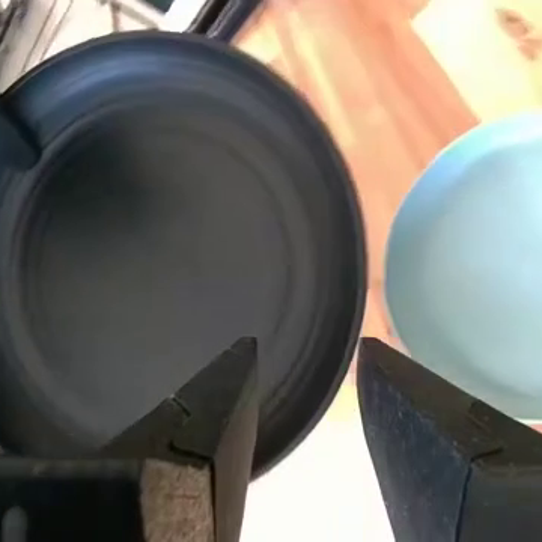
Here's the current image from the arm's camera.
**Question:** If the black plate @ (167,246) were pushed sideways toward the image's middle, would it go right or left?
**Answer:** right

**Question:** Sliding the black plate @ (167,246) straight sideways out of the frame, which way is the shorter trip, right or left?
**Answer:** left

